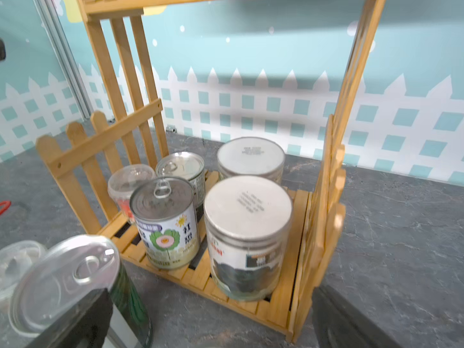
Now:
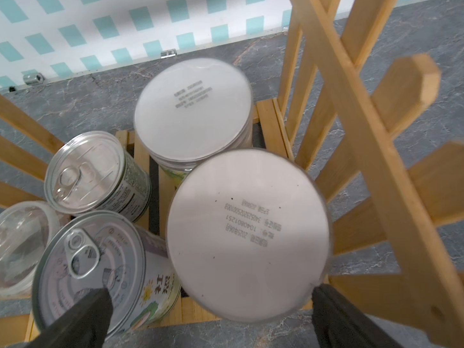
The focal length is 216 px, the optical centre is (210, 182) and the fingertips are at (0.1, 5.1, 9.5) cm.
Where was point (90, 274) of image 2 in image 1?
[162, 197]
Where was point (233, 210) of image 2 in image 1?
[244, 195]
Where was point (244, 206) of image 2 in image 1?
[251, 196]
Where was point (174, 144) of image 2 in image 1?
[232, 163]
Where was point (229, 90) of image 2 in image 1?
[272, 155]
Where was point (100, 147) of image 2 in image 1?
[192, 162]
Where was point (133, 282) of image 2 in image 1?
[179, 209]
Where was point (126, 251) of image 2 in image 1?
[183, 197]
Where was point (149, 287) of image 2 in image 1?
[184, 219]
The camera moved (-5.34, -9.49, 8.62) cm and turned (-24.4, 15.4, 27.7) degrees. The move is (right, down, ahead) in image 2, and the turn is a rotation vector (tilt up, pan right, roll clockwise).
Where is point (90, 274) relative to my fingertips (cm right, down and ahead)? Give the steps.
Match in image 1: (162, 197)
Lens distortion: small
With the camera's turn undone = (162, 197) rotated by (24.4, -15.4, -27.7) degrees = (85, 142)
Disparity in y = 142 - 274 = -132 px
Pixels from centre = 142 - 182 = -40 px
Depth = (focal length · move down - pixels from centre · move ahead) / disparity = (216 · (-9.49) - (-40) · 8.62) / (-132) = (-2049.84 - (-344.8)) / (-132) = -1705.04 / (-132) = 12.9 cm
Right of the camera ≈ -7.2 cm
Down from the camera ≈ 5.1 cm
Offset = (right, down, depth) - fingertips = (-7.2, 5.1, 12.9) - (0.1, 5.1, 9.5) = (-7.3, 0.0, 3.4) cm
Would the fingertips close on that exact spot? no
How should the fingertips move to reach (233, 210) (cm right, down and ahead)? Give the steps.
Match in image 1: (244, 195)
Lens distortion: small
With the camera's turn undone = (244, 195) rotated by (24.4, -15.4, -27.7) degrees = (166, 98)
Disparity in y = 98 - 210 = -112 px
Pixels from centre = 98 - 182 = -84 px
Depth = (focal length · move down - pixels from centre · move ahead) / disparity = (216 · (-9.49) - (-84) · 8.62) / (-112) = (-2049.84 - (-724.08)) / (-112) = -1325.76 / (-112) = 11.8 cm
Right of the camera = (x - centre x) · depth / focal length = (233 - 210) · 11.8 / 216 = 1.3 cm
Down from the camera = (y - centre y) · depth / focal length = (210 - 182) · 11.8 / 216 = 1.5 cm
Offset = (right, down, depth) - fingertips = (1.3, 1.5, 11.8) - (0.1, 5.1, 9.5) = (1.2, -3.6, 2.3) cm
Would the fingertips close on that exact spot? no
